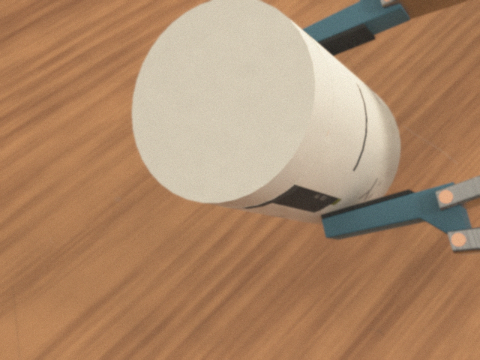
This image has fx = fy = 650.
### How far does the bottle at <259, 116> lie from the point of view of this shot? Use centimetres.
18.9cm

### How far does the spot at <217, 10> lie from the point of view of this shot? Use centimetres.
20.1cm

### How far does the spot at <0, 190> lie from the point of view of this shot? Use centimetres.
44.8cm

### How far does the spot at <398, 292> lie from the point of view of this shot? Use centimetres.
40.6cm

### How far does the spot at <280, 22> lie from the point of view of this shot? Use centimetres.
19.0cm

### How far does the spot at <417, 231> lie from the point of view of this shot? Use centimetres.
43.3cm

